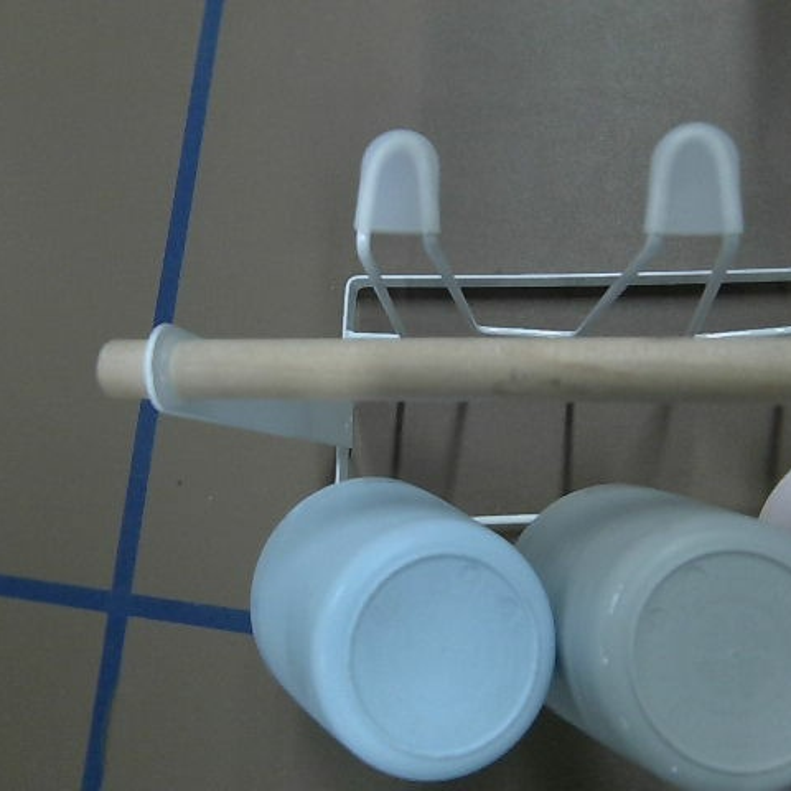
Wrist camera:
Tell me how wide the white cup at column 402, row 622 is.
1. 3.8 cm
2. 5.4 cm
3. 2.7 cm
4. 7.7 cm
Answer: 2
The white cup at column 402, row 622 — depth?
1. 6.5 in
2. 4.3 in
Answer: 1
